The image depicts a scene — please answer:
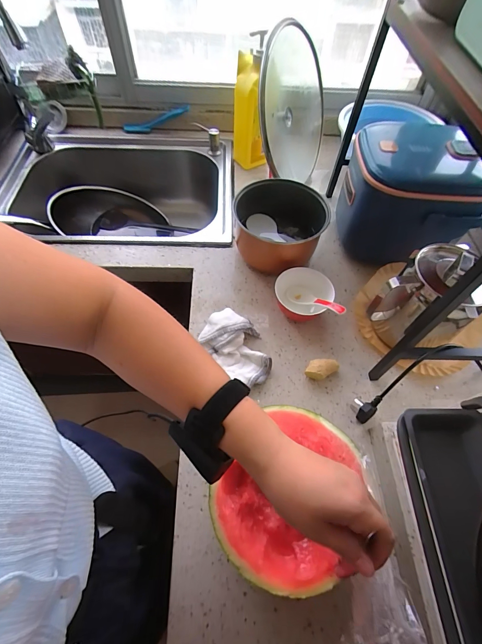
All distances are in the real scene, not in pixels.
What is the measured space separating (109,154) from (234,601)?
3.636ft

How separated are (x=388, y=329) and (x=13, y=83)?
1.019 metres

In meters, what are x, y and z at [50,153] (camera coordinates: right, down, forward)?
(-0.550, -0.484, 0.910)

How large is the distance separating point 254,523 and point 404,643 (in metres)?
0.171

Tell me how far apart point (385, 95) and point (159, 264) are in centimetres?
81.5

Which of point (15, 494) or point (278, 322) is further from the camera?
point (278, 322)

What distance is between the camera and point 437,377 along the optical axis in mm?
538

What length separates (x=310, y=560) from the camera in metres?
0.340

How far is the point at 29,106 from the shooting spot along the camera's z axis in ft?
2.632

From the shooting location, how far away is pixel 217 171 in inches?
37.23

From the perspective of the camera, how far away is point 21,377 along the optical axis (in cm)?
20.7

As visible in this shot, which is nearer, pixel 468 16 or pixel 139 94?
pixel 468 16

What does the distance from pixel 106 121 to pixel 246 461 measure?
106.5 cm

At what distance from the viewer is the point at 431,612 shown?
1.137ft

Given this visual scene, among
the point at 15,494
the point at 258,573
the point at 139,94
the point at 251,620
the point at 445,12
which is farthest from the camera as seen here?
the point at 139,94

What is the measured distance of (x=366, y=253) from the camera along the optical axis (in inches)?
27.55

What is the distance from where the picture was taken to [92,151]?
0.943m

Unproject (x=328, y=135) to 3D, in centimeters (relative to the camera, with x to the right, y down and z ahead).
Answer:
(28.0, -59.2, 100.1)

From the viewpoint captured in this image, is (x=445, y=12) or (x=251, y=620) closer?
(x=251, y=620)

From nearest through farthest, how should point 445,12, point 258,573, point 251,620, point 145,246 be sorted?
point 258,573, point 251,620, point 445,12, point 145,246

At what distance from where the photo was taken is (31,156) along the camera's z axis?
887 mm

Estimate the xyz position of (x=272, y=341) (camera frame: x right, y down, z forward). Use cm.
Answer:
(6.1, 3.9, 58.7)

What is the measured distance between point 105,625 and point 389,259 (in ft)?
2.390
